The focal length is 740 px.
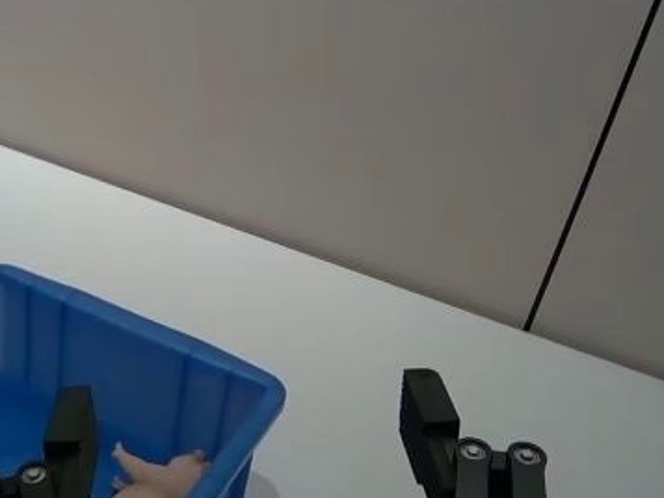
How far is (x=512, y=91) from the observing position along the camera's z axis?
51.8cm

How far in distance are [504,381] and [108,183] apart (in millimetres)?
383

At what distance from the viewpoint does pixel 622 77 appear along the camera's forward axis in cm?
49.3

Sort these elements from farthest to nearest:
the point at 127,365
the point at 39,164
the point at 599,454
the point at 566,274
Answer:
the point at 39,164, the point at 566,274, the point at 599,454, the point at 127,365

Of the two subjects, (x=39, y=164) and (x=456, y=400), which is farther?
(x=39, y=164)

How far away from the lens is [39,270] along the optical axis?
51.0cm

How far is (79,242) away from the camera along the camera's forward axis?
0.56 meters

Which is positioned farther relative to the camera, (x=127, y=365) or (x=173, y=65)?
(x=173, y=65)

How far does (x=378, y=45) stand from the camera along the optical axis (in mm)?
534

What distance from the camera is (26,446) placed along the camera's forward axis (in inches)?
14.29

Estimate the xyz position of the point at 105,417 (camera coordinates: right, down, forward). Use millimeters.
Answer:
(-122, 91, 387)

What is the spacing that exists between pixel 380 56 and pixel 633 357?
0.28 m

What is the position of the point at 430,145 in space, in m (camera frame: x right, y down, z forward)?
(0.071, -0.076, 0.551)

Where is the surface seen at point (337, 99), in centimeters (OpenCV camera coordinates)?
(0.3, -11.4, 56.1)

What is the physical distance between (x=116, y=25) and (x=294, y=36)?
164 millimetres

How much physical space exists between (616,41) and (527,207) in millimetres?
125

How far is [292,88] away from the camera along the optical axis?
0.57 m

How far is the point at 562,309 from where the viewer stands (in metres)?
0.57

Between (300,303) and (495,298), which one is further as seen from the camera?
(495,298)

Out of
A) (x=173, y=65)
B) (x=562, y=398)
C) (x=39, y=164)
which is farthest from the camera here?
(x=39, y=164)

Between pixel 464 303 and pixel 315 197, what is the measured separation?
0.14m

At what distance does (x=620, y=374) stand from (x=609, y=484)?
0.406 feet

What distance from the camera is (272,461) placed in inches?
15.83
